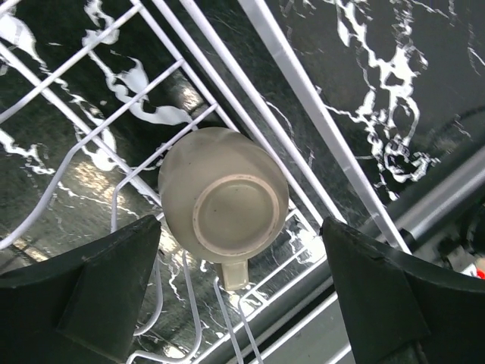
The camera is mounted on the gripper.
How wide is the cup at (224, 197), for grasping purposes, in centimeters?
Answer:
7.3
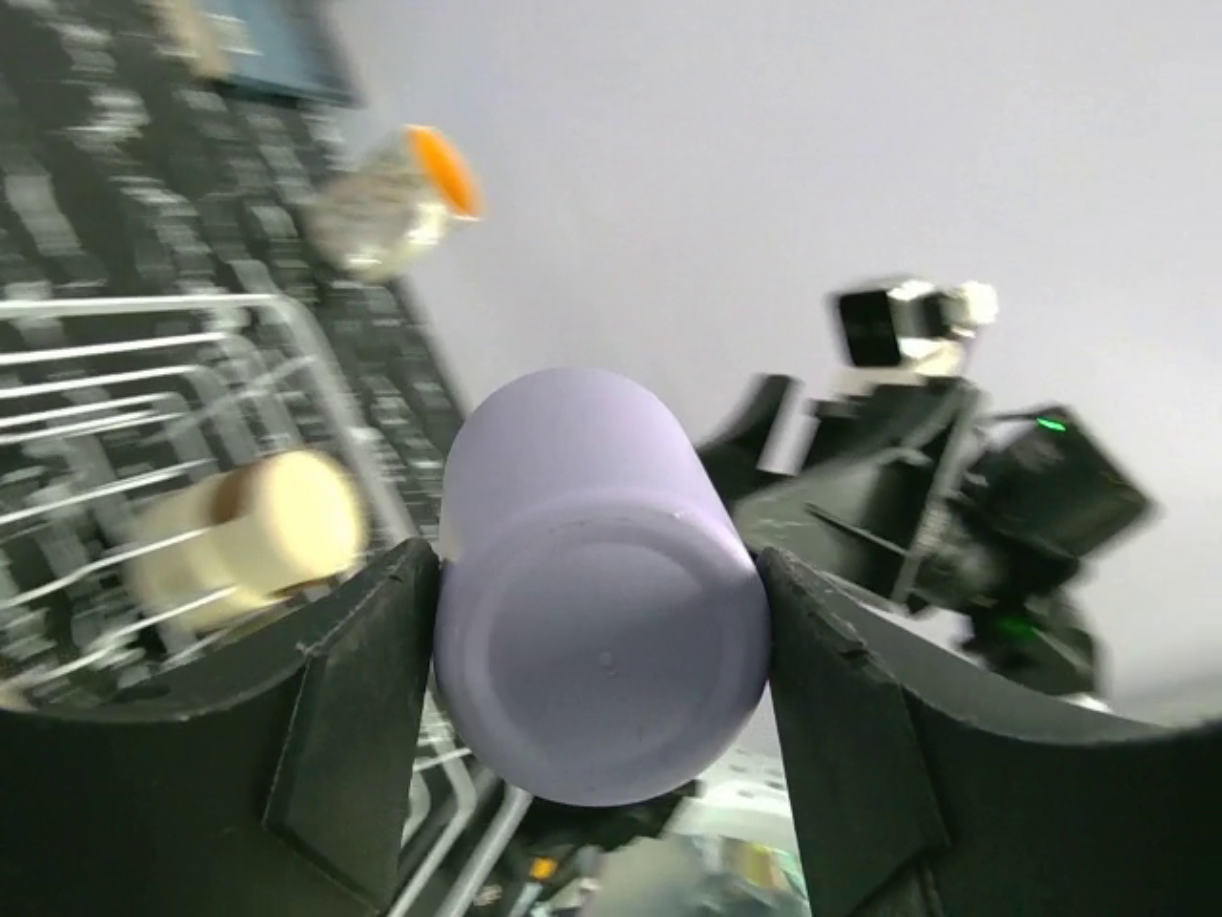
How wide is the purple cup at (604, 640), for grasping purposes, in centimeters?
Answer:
5.4
